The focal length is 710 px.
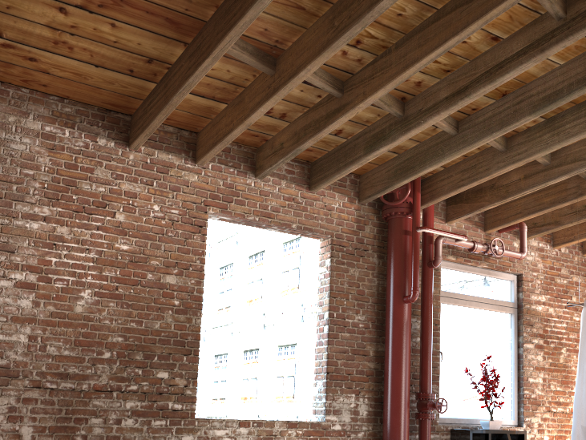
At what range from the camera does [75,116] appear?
5.98 meters

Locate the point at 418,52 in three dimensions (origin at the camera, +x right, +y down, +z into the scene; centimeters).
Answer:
(82, -109, 476)

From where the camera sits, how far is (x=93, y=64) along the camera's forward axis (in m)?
5.46

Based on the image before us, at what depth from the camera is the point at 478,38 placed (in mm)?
4929

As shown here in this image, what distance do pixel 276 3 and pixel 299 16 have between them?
0.63 ft

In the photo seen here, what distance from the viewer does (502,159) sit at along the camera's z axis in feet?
20.9

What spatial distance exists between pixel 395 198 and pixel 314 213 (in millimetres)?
831

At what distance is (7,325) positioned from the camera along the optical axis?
17.6 ft

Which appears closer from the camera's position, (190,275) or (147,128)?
(147,128)

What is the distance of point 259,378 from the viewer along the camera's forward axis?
30.7m

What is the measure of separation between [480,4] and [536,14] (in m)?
0.59

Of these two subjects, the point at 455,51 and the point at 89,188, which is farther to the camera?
the point at 89,188

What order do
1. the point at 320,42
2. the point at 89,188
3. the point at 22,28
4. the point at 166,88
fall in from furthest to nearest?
the point at 89,188 > the point at 166,88 > the point at 22,28 > the point at 320,42

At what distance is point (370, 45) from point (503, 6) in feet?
3.71

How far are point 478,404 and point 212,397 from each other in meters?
28.6

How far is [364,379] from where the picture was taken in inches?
268

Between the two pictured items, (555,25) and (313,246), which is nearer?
(555,25)

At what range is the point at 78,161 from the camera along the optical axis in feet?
19.4

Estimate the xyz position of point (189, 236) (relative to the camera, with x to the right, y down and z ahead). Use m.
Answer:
(-0.89, 0.15, 6.24)

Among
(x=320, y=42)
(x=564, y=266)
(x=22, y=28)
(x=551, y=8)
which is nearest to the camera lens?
(x=551, y=8)

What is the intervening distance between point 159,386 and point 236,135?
2138 mm

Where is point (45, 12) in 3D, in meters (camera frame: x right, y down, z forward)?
(-1.58, -1.31, 4.88)

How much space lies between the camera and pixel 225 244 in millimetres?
36443
